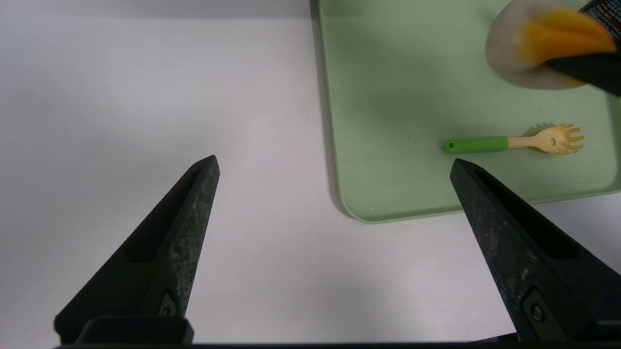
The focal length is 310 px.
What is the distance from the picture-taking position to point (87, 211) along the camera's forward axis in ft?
0.912

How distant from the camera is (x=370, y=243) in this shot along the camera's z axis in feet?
1.067

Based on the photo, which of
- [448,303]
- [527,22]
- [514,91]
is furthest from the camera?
[514,91]

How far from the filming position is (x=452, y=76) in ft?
1.189

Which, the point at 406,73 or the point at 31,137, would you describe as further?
the point at 406,73

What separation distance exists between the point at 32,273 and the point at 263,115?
24.5 centimetres

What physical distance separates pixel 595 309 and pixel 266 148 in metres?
0.276

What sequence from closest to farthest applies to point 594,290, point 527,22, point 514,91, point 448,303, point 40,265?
point 594,290 → point 527,22 → point 40,265 → point 448,303 → point 514,91

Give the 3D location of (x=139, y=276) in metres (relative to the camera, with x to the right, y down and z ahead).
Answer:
(-0.039, 0.023, 0.070)

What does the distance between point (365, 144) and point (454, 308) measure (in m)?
0.202

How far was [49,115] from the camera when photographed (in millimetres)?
280

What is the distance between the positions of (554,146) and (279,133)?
1.088 ft

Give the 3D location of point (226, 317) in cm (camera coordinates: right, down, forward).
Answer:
(-7.8, 13.2, 29.2)

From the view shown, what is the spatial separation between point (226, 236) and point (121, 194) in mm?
103

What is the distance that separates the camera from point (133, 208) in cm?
28.6

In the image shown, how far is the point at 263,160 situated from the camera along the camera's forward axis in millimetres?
313

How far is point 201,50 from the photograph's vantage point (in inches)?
12.28

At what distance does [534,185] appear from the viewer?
0.369 m

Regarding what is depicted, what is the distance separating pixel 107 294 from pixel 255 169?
247 millimetres

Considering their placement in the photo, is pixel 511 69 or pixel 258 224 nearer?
pixel 511 69

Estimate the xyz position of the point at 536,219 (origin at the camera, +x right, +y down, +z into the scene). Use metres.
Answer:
(0.065, 0.012, 0.089)

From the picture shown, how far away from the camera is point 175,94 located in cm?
30.3

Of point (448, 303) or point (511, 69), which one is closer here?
point (511, 69)
